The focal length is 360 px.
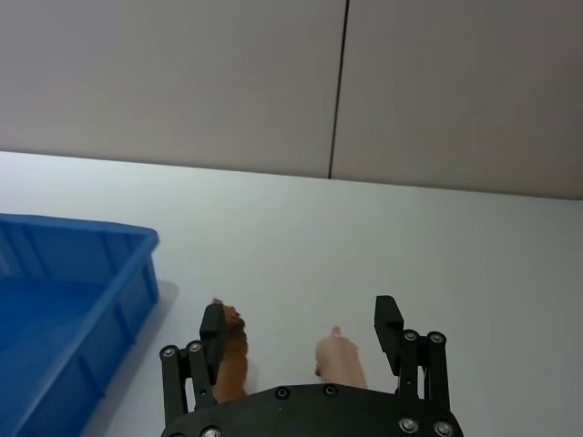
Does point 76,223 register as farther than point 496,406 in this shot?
Yes

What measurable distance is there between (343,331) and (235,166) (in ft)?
1.105

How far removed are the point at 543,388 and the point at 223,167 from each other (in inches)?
18.67

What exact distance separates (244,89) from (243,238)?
21.5 centimetres

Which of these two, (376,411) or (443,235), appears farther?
(443,235)

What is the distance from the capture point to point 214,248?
41.1 cm

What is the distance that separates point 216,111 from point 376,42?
0.236m

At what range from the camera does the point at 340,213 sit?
47.4 centimetres

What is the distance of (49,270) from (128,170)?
233mm

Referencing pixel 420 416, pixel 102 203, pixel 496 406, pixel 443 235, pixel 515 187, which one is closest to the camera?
pixel 420 416

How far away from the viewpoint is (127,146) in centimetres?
56.7

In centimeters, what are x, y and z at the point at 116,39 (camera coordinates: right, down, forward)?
(-23.2, -23.9, 47.4)

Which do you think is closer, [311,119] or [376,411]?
[376,411]

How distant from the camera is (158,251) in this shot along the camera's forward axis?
403 millimetres

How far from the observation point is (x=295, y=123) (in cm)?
51.6

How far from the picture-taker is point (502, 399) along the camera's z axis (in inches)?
10.83

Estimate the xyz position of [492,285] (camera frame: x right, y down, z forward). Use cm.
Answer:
(21.3, 7.0, 37.4)

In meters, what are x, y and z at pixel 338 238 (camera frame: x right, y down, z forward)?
(0.058, 0.024, 0.432)

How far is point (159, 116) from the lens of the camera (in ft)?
1.748

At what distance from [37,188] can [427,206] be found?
21.39 inches

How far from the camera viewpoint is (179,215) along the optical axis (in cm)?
46.0

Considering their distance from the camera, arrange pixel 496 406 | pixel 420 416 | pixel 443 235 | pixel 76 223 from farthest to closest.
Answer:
pixel 443 235 > pixel 76 223 > pixel 496 406 > pixel 420 416

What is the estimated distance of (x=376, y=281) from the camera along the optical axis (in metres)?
0.376
